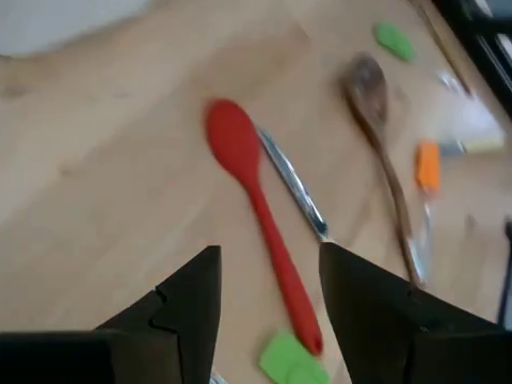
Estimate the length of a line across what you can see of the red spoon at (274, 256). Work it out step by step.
True span ≈ 18.7 cm
Endpoints: (219, 100), (308, 350)
Apparent span = √((308 − 219)² + (350 − 100)²) = 265 px
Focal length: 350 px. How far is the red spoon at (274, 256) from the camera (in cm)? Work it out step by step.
Distance = focal length × true span / apparent span = 350 × 18.7 / 265 = 24.7 cm
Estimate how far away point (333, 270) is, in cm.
9.2
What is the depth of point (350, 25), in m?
0.372
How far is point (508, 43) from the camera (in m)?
0.529
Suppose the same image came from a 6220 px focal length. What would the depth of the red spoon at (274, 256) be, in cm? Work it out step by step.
Distance = focal length × true span / apparent span = 6220 × 18.7 / 265 = 438.9 cm
